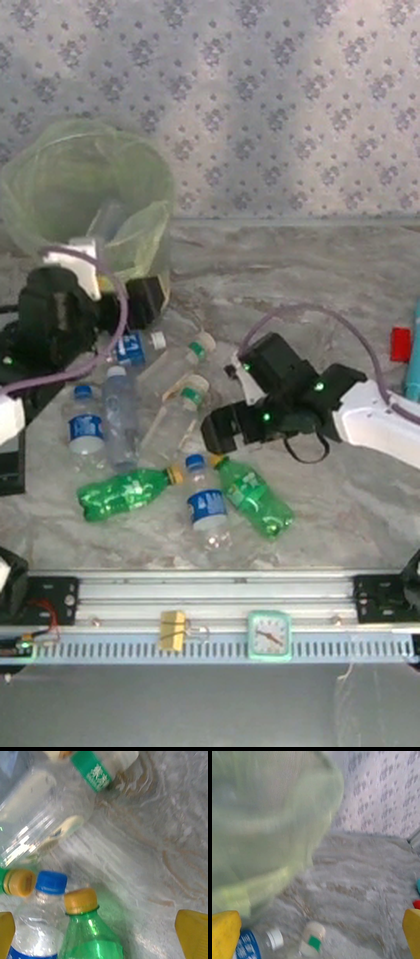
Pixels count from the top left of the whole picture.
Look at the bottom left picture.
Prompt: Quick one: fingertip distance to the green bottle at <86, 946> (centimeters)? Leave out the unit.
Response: 6.5

